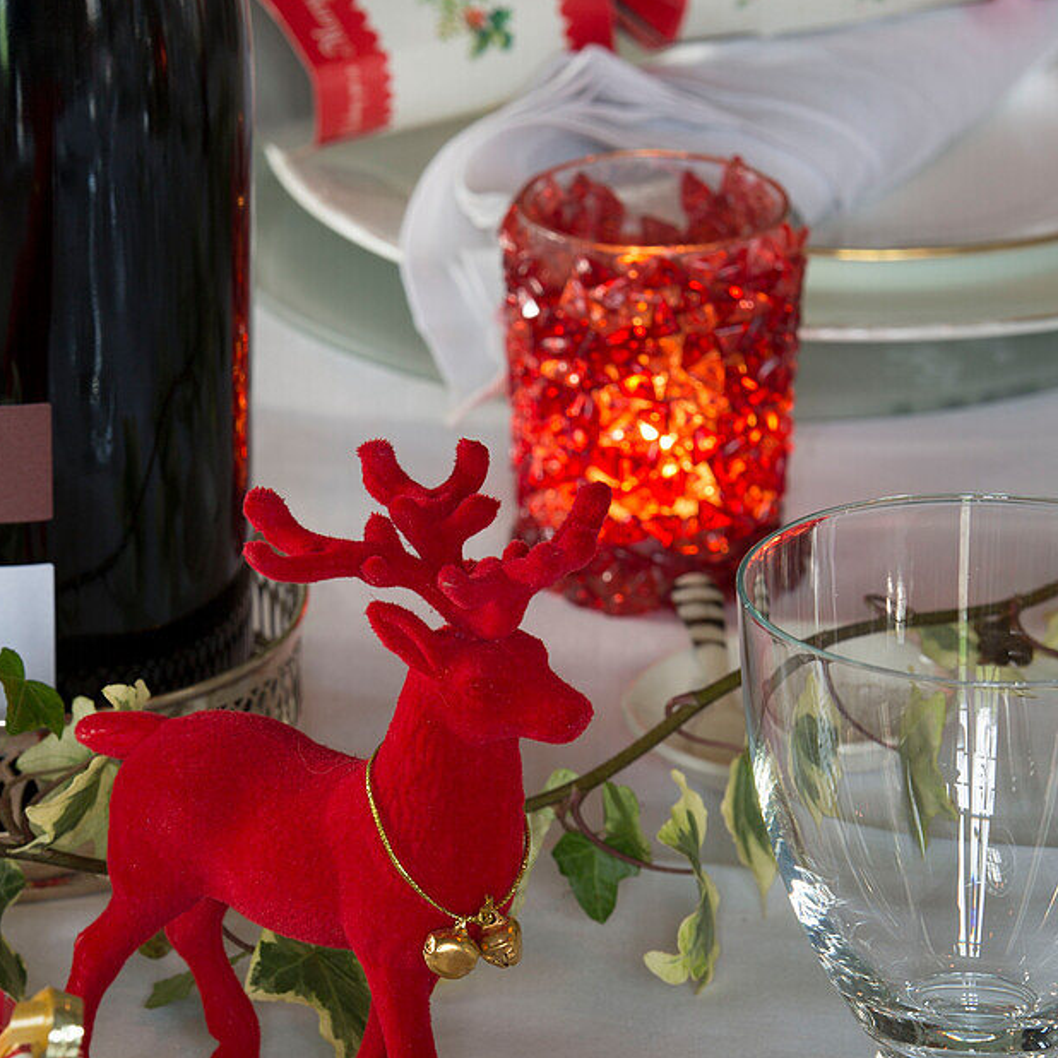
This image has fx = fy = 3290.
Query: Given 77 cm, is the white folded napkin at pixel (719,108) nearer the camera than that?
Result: no
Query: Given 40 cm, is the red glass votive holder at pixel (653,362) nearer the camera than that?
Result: no
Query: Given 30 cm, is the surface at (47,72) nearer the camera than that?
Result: no
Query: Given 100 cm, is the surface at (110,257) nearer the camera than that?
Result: yes
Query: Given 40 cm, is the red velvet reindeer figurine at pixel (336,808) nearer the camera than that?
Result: no
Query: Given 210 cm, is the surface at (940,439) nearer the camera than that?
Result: yes
